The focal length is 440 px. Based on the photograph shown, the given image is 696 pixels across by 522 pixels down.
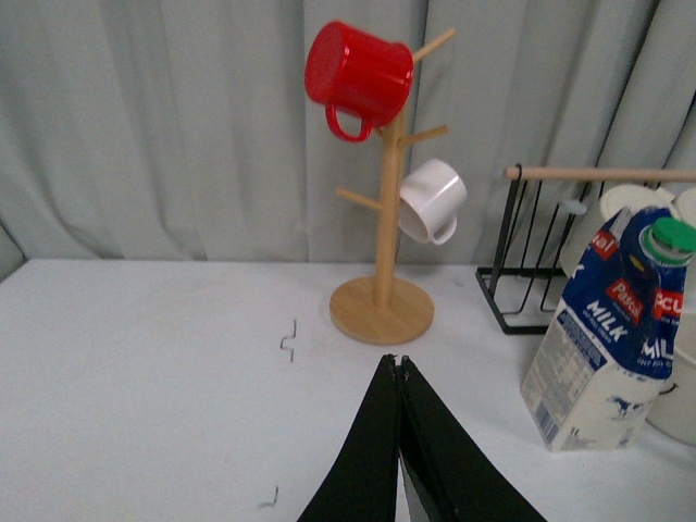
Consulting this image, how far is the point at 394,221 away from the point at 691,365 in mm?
289

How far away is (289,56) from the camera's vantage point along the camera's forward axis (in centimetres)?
46.6

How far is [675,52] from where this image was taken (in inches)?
17.44

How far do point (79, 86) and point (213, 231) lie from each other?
0.221m

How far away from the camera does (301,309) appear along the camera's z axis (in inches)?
21.46

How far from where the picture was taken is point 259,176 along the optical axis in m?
0.540

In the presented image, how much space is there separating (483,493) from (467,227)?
0.552 m

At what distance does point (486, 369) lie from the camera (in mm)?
463

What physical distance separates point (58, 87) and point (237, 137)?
0.653 feet

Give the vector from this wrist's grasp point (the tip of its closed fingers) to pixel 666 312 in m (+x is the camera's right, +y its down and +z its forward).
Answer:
(0.205, 0.009, 0.187)

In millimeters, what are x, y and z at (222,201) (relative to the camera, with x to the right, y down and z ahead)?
(-161, -85, 558)

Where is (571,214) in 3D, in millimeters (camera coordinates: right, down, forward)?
(236, -56, 455)

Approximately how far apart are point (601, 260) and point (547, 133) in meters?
0.227

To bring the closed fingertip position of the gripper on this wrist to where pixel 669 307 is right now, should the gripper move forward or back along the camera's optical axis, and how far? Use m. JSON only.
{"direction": "forward", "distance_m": 0.186}

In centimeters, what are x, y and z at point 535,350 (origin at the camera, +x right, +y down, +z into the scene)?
(21.4, 9.5, 49.2)

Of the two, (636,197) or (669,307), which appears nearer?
(669,307)

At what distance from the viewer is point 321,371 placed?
17.98 inches

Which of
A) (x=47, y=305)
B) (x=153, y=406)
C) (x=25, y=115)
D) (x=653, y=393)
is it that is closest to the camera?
(x=653, y=393)

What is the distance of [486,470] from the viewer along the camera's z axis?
0.216ft

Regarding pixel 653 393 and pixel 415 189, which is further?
pixel 415 189

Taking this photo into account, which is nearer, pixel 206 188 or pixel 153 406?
pixel 153 406

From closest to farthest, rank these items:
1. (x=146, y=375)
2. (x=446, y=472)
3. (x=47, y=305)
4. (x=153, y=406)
(x=446, y=472) < (x=153, y=406) < (x=146, y=375) < (x=47, y=305)

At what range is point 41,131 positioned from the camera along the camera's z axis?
51.0 cm

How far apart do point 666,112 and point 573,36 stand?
5.62 inches

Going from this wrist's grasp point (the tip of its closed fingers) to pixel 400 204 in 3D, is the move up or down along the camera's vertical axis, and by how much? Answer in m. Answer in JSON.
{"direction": "up", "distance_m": 0.090}

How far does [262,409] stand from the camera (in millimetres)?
414

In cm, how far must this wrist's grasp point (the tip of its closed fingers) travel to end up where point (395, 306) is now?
43.3
